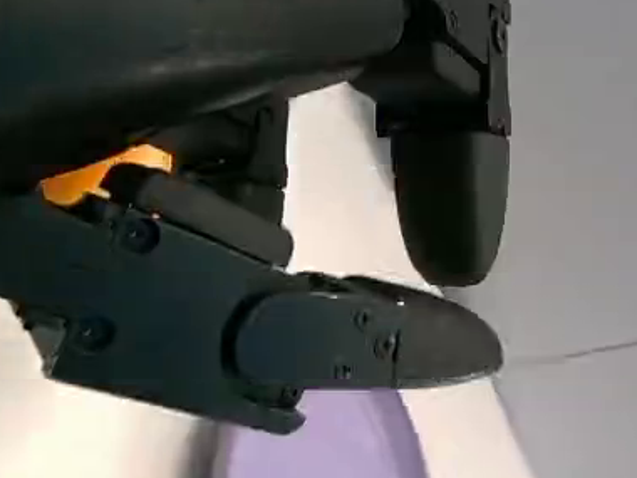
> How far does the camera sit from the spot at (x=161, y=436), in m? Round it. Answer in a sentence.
The spot at (x=161, y=436) appears at a camera distance of 0.27 metres.
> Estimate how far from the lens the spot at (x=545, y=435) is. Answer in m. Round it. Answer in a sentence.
The z-distance from the camera to the spot at (x=545, y=435) is 0.61 metres.
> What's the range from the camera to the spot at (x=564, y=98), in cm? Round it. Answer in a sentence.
Along the camera's viewing axis, the spot at (x=564, y=98) is 47 centimetres out.
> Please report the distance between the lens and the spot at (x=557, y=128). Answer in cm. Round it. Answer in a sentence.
The distance from the camera to the spot at (x=557, y=128) is 48 centimetres.
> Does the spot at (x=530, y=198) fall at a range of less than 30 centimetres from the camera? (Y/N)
N.
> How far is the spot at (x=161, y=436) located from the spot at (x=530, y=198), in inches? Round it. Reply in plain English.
Straight-line distance, the spot at (x=161, y=436) to the spot at (x=530, y=198): 14 inches.
